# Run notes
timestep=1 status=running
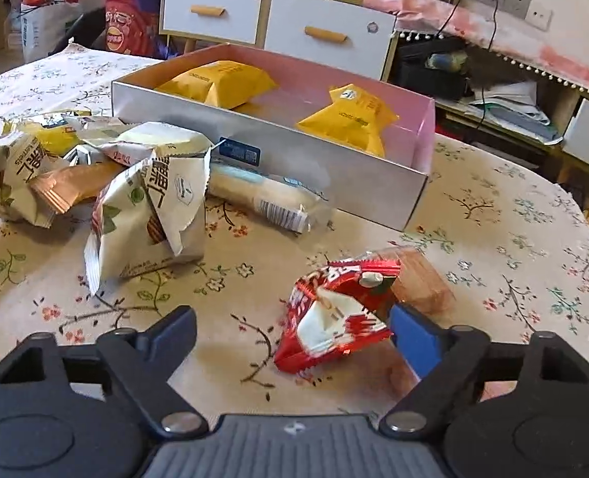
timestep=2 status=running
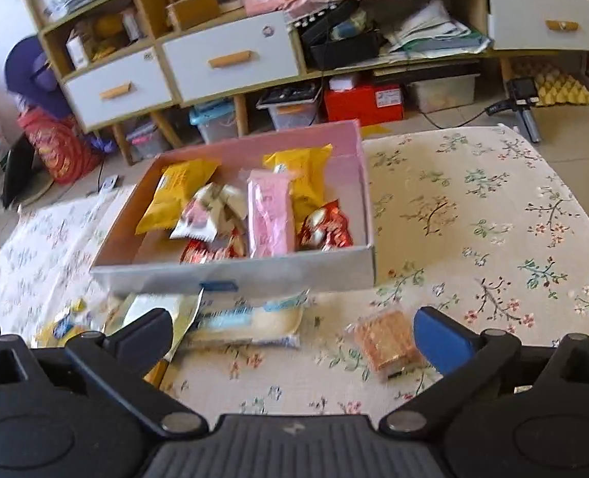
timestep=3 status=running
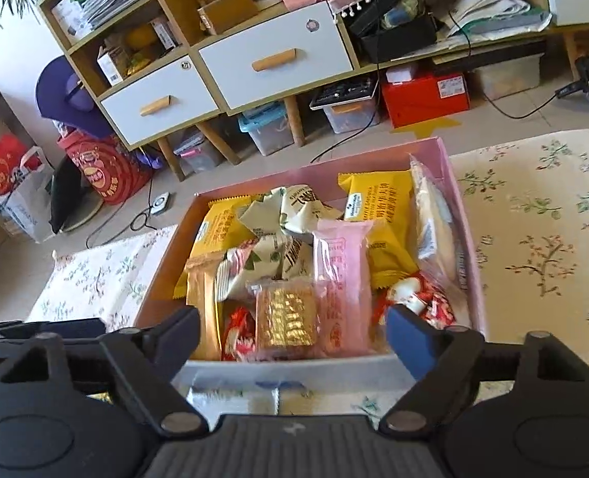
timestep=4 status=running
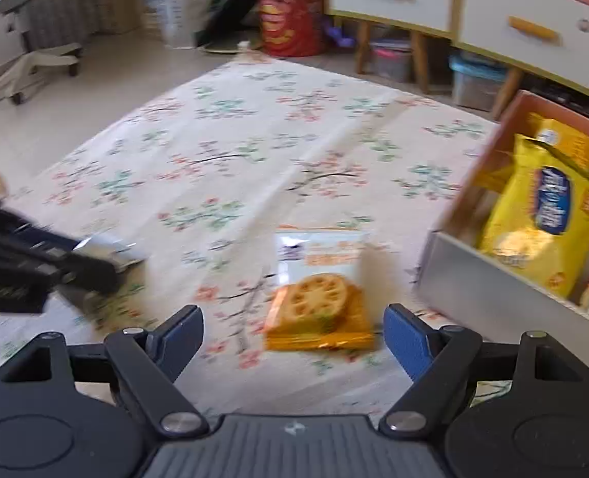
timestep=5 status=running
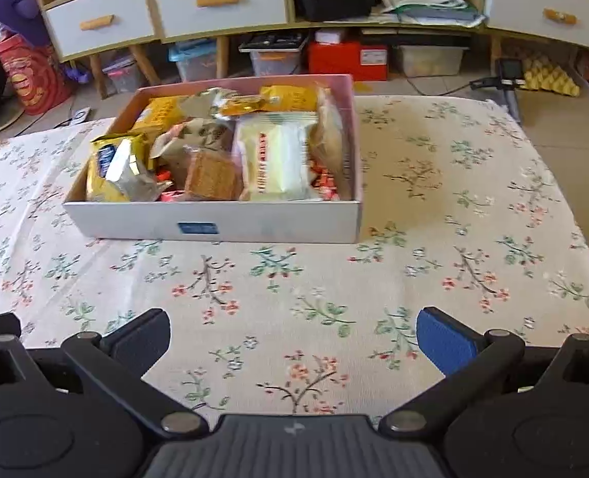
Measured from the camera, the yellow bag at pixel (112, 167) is 29.3 centimetres away.
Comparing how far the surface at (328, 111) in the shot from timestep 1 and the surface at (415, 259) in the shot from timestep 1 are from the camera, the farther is the surface at (328, 111) in the shot from timestep 1.
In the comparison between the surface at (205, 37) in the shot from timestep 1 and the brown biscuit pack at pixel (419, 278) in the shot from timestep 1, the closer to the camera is the brown biscuit pack at pixel (419, 278) in the shot from timestep 1.
